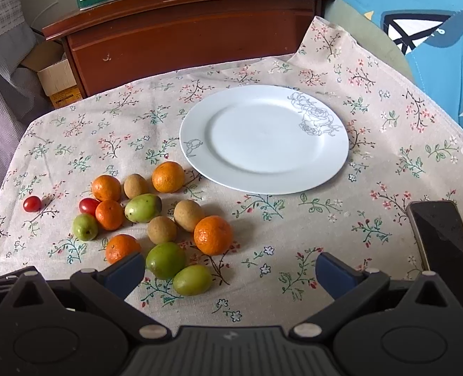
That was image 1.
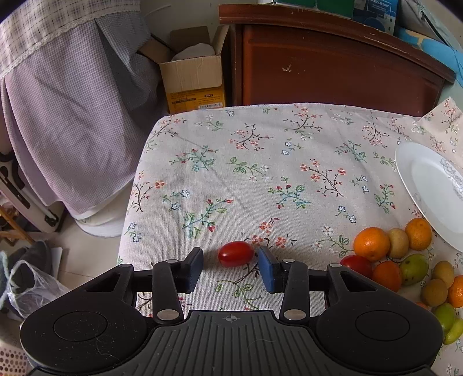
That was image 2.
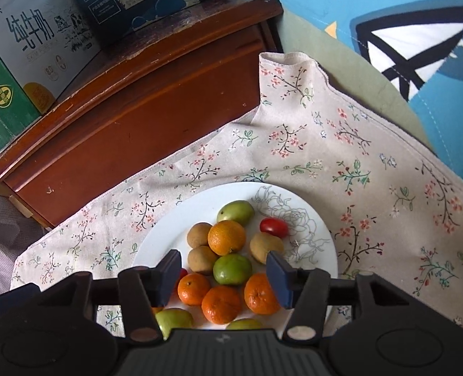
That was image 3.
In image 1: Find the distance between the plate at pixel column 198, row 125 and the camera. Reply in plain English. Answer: From the lens, the plate at pixel column 198, row 125 is about 0.323 m away.
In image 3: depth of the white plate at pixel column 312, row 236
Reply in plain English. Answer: Along the camera's viewing axis, the white plate at pixel column 312, row 236 is 0.226 m out.
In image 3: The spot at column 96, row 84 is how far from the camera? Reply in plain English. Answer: From where the picture was taken, the spot at column 96, row 84 is about 0.259 m away.
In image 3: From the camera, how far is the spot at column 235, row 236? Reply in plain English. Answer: The distance between the lens and the spot at column 235, row 236 is 0.232 m.
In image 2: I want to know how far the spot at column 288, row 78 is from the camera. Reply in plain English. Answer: The camera is separated from the spot at column 288, row 78 by 0.282 m.
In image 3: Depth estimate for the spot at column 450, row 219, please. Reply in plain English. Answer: The spot at column 450, row 219 is at a depth of 0.140 m.
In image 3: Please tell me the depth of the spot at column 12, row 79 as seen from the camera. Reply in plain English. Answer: In camera coordinates, the spot at column 12, row 79 has a depth of 0.214 m.
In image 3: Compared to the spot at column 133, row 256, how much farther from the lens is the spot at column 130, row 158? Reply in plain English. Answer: Behind the spot at column 133, row 256, at a greater camera distance, sits the spot at column 130, row 158, by 0.062 m.
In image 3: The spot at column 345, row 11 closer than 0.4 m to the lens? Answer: Yep.
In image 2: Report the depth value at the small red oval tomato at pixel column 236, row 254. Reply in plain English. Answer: The small red oval tomato at pixel column 236, row 254 is at a depth of 0.157 m.
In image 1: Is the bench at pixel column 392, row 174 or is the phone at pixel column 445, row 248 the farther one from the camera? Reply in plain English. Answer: Looking at the bench at pixel column 392, row 174 and the phone at pixel column 445, row 248, the one further back is the bench.
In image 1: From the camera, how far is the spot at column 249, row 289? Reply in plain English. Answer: The range from the camera to the spot at column 249, row 289 is 0.202 m.
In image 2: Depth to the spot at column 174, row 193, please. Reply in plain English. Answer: The range from the camera to the spot at column 174, row 193 is 0.211 m.
